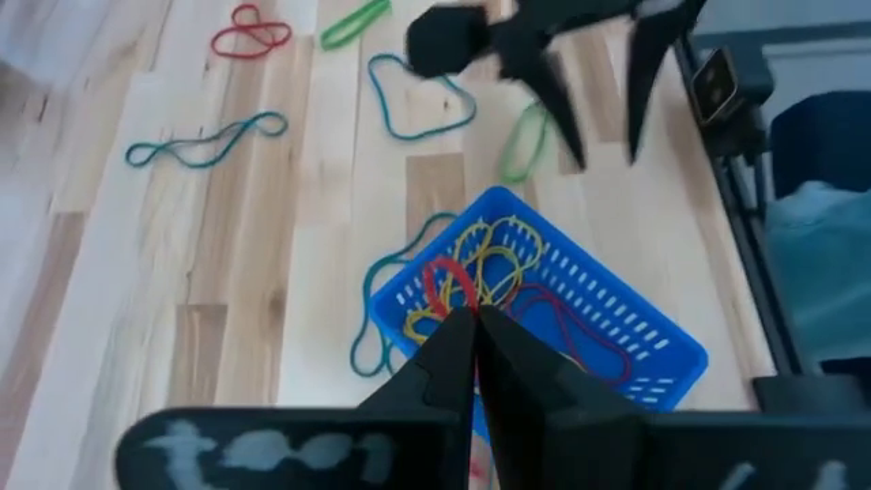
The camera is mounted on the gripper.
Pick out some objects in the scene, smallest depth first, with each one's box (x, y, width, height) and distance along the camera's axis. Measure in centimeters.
1. blue plastic basket: [372, 186, 336, 225], 24.7 cm
2. teal rubber band: [350, 212, 106, 166], 32.4 cm
3. green rubber band: [498, 102, 52, 82], 35.0 cm
4. teal rubber band: [125, 112, 164, 57], 38.2 cm

